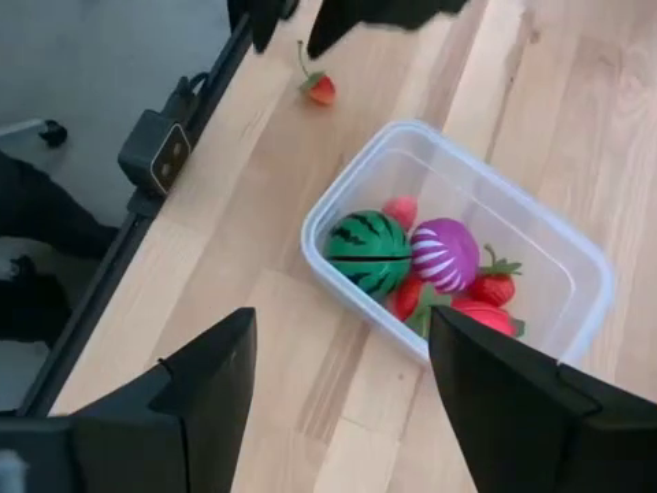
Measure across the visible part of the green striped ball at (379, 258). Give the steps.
Actual size ~ 5.5 cm
Edge pixels: (341, 220), (401, 280)
Size in the image = sqrt((401 - 341)**2 + (280 - 220)**2) = 85 px
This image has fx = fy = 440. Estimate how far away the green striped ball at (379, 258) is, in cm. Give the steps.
Depth = focal length * actual size / size in the image = 440 * 5.5 / 85 = 28.5 cm
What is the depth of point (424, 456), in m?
0.302
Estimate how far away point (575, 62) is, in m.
0.407
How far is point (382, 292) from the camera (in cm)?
28.5
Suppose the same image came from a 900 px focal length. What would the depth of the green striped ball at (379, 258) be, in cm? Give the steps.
Depth = focal length * actual size / size in the image = 900 * 5.5 / 85 = 58.2 cm
